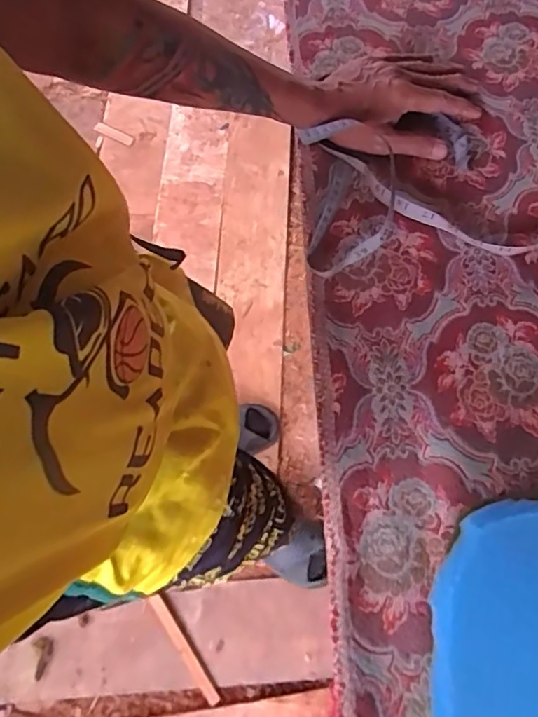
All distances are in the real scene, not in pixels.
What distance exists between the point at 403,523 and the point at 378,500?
0.024 meters

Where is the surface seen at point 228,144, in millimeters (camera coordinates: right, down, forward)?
(-106, -589, 1475)

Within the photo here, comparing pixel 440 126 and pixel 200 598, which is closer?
pixel 440 126

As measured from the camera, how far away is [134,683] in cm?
122.9

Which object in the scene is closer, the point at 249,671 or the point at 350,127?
the point at 350,127

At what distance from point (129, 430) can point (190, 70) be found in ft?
0.892

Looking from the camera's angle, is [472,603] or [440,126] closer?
[472,603]

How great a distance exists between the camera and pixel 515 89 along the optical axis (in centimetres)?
50.8

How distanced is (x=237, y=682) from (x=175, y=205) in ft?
3.506

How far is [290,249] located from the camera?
140.3 centimetres

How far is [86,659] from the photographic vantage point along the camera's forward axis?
1247 millimetres

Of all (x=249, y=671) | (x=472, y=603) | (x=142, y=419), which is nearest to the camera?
(x=472, y=603)

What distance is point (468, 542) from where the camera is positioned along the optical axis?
0.369 meters

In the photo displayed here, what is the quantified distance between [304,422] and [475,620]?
0.953 m

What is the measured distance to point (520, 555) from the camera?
1.170ft

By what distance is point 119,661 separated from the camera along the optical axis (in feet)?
4.066

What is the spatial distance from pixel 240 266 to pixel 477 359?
1.033 meters

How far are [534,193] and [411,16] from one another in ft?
0.849

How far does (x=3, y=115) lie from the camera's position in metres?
0.257

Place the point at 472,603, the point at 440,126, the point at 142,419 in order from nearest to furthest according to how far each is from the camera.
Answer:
the point at 472,603
the point at 142,419
the point at 440,126

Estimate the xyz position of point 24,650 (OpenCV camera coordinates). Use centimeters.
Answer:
(-43.5, 51.9, 126.6)

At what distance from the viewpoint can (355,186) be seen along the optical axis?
509 mm

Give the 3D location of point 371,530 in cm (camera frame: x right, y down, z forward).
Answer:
(7.9, 12.1, 43.2)
